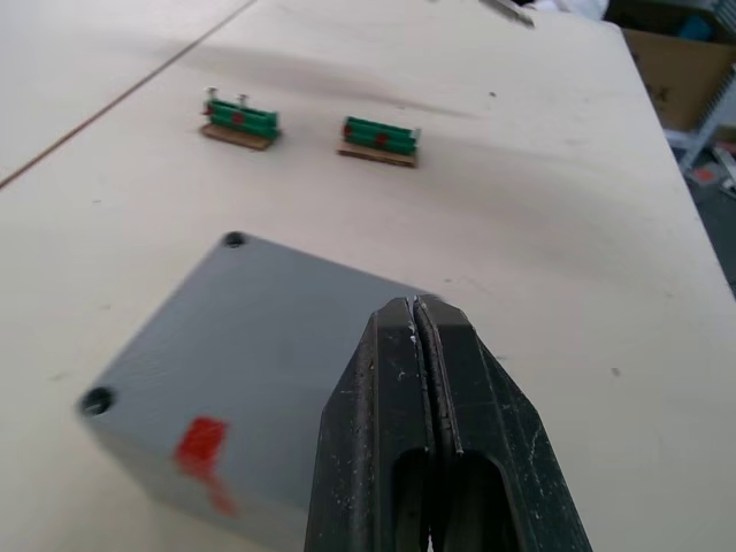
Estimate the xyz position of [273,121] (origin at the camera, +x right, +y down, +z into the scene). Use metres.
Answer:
(-0.059, -0.094, 0.279)

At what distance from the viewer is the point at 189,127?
0.954 ft

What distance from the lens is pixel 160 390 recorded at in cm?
11.3

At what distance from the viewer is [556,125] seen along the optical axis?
350 millimetres

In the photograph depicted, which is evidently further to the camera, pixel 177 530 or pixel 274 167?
pixel 274 167

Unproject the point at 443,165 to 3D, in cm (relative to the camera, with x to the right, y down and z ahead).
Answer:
(4.8, -7.1, 29.4)

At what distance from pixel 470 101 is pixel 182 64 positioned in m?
0.226

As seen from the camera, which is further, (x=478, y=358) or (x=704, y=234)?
(x=704, y=234)

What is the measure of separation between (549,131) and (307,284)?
0.278 metres

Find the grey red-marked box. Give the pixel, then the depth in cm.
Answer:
(248,346), 12.3 cm

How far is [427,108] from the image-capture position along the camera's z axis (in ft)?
1.120

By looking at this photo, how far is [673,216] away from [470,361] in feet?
0.934

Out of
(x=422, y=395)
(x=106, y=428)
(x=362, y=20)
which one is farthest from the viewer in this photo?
(x=362, y=20)

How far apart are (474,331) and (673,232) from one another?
0.262 metres

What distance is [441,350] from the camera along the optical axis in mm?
71

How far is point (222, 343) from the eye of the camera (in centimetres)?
12.3

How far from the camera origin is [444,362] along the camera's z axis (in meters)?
0.068

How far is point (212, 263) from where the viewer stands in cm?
14.2
